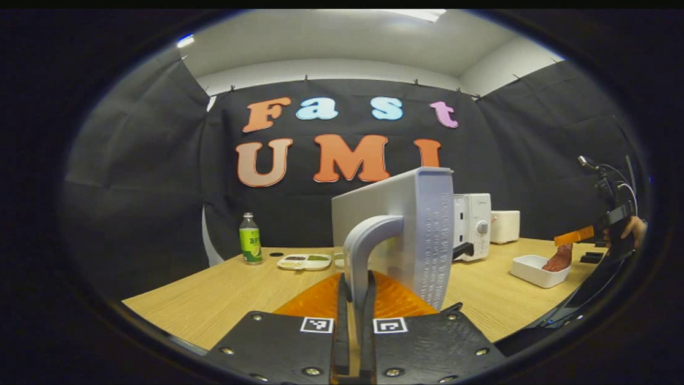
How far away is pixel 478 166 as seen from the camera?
1.085 meters

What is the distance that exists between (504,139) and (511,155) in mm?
158

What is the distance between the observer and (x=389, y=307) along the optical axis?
0.280ft

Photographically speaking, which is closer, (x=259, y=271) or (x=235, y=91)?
(x=259, y=271)

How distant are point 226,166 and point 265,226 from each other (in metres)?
0.483

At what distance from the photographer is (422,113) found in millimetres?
1119

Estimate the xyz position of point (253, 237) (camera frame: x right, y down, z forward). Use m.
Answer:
(-0.280, 0.156, 0.554)

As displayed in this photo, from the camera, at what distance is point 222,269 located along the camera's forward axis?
1.564 ft

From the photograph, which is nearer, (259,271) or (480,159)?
(259,271)

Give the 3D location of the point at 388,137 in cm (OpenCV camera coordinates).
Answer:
(26.5, -35.8, 106.4)

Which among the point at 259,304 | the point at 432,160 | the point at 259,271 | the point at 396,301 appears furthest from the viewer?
the point at 432,160

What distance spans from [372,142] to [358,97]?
14.87 inches

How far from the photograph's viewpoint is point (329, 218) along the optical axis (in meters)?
0.977

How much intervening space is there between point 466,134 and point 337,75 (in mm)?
1509

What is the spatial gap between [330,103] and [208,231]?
1.125 m

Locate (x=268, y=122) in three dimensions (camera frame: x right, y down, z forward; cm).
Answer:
(-44.1, -48.0, 105.6)

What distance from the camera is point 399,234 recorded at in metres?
0.130

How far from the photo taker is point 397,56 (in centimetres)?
185.6

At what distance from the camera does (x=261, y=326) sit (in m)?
0.060

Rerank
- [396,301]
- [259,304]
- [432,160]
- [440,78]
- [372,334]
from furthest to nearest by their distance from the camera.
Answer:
[440,78], [432,160], [259,304], [396,301], [372,334]

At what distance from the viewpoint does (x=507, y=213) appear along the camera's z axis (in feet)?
1.824

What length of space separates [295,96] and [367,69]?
50.89 inches

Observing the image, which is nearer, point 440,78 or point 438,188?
point 438,188
